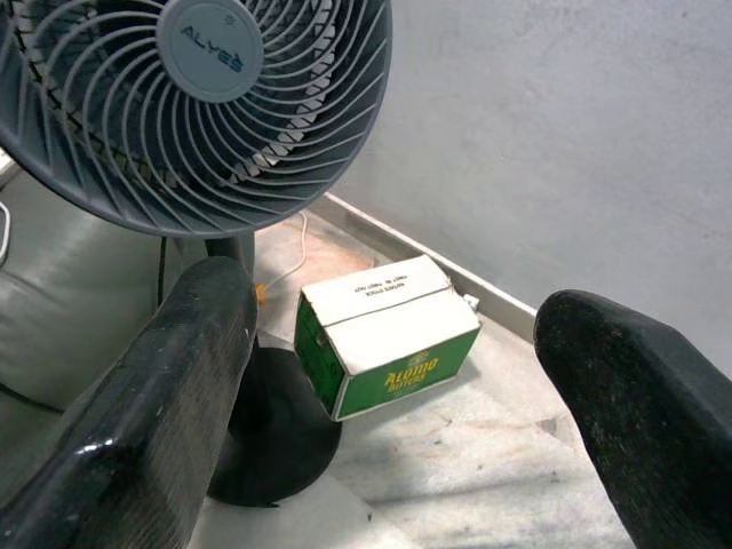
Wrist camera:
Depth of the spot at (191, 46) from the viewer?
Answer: From the viewpoint of this photo, the spot at (191, 46) is 10.2in away.
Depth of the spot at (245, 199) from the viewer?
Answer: From the viewpoint of this photo, the spot at (245, 199) is 13.0in away.
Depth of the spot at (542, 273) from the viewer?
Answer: From the viewpoint of this photo, the spot at (542, 273) is 36.3in away.
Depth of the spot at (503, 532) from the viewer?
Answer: From the viewpoint of this photo, the spot at (503, 532) is 30.8in away.
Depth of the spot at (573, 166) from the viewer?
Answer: From the viewpoint of this photo, the spot at (573, 166) is 30.3in away.
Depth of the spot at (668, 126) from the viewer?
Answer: From the viewpoint of this photo, the spot at (668, 126) is 25.9in away.
